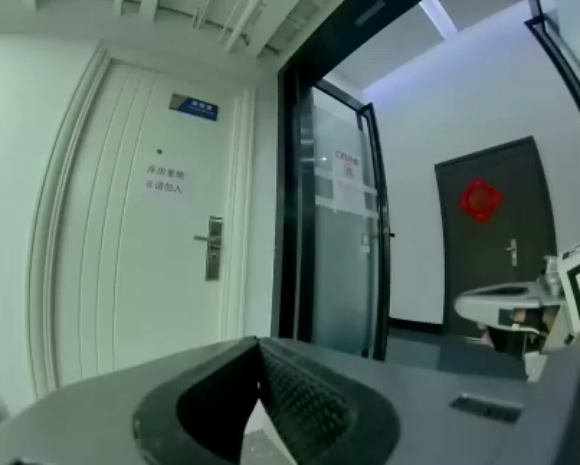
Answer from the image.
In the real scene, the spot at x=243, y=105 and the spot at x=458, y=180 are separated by 3.83m, point to point.
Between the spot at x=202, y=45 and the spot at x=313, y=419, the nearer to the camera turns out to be the spot at x=313, y=419.
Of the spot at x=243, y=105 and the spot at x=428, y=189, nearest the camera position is the spot at x=243, y=105.
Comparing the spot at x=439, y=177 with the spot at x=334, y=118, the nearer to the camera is the spot at x=334, y=118.
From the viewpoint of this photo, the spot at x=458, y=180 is 3.33m away.
